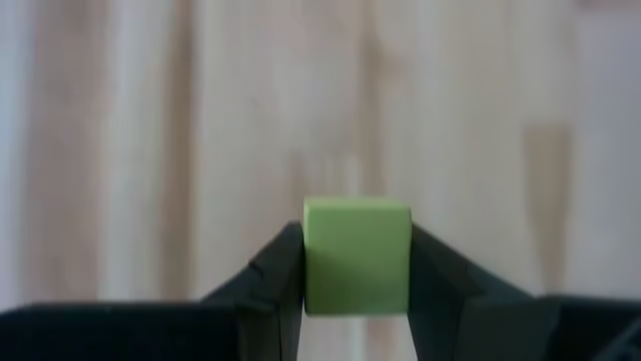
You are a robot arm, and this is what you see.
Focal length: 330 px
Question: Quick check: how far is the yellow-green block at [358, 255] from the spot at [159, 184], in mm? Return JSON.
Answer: {"estimate_mm": 122}

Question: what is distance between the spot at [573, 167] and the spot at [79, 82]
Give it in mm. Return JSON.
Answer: {"estimate_mm": 269}

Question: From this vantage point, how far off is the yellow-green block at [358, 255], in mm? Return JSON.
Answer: {"estimate_mm": 85}

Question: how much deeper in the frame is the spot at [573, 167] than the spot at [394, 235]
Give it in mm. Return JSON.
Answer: {"estimate_mm": 95}

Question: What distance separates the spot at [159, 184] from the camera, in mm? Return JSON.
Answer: {"estimate_mm": 164}

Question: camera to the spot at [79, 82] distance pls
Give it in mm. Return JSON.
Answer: {"estimate_mm": 164}

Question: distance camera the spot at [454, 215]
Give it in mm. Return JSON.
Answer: {"estimate_mm": 174}

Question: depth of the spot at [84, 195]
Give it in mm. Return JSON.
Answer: {"estimate_mm": 161}

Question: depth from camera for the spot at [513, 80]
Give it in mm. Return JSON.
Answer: {"estimate_mm": 182}

